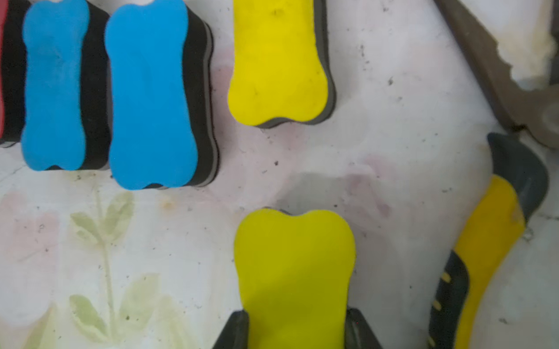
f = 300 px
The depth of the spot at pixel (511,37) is 10 centimetres.
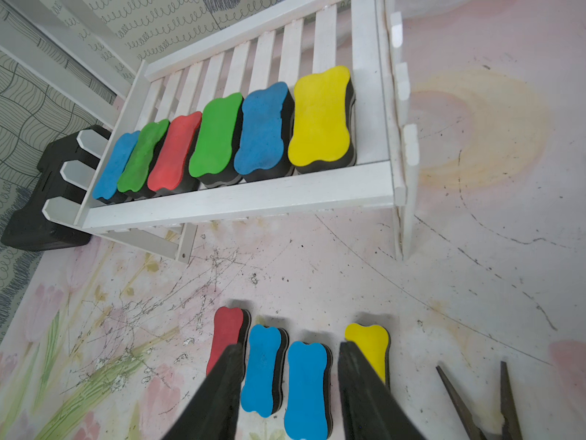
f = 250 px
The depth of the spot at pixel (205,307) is 32 centimetres.
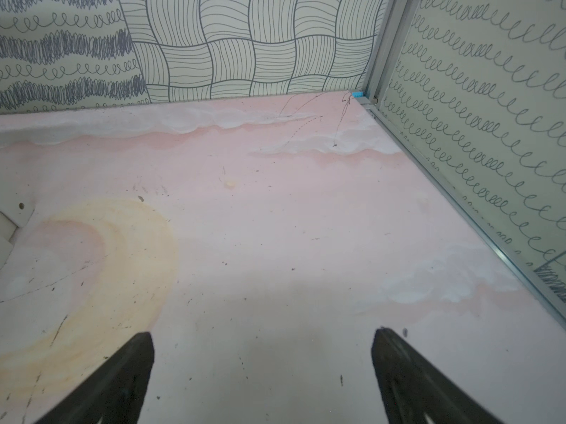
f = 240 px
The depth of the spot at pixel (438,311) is 19 centimetres.
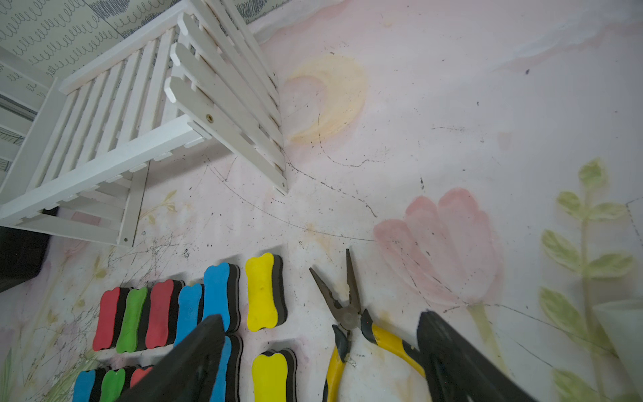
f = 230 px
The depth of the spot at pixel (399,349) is 19 centimetres.
